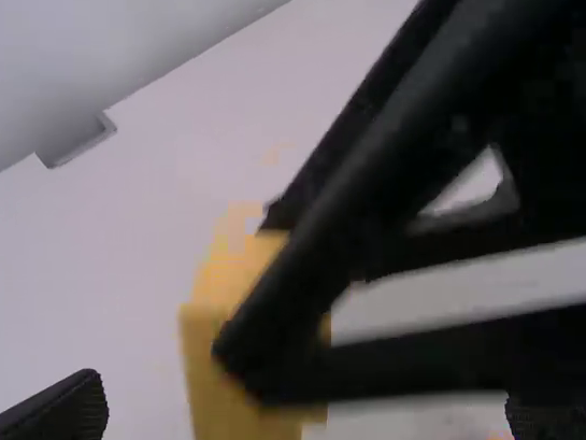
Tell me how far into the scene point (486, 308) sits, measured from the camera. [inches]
10.3 inches
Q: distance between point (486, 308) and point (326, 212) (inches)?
9.7 inches
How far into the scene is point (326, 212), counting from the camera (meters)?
0.052 meters
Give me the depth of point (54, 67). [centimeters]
35.7 centimeters
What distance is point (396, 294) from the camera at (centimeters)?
27.0 centimeters
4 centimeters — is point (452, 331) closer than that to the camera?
no
